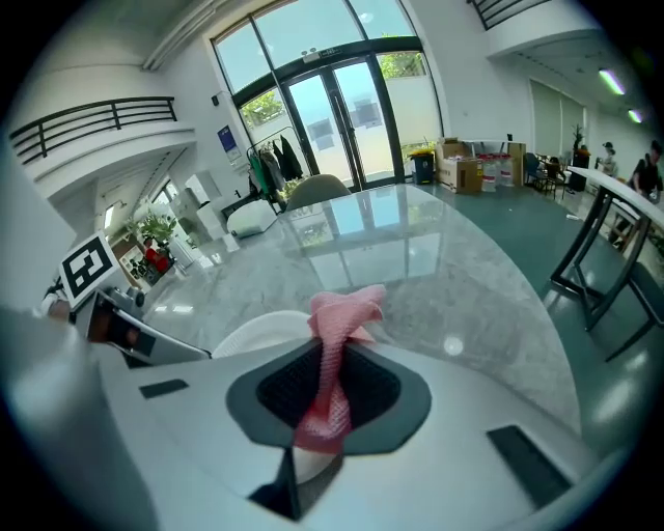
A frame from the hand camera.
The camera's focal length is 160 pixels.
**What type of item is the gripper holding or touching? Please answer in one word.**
Cloth

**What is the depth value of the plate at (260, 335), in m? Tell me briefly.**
0.153 m from the camera.

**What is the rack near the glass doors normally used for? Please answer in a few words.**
Hanging clothes

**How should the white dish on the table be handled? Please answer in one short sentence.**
Grip it gently by the rim and keep it level.

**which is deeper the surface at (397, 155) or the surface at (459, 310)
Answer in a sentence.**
The surface at (397, 155) is the farther one.

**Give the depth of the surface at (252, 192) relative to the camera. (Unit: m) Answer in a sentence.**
That's 2.595 m.

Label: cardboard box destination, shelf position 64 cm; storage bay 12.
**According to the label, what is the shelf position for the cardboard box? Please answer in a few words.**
64 cm

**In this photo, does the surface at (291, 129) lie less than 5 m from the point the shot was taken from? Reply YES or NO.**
YES

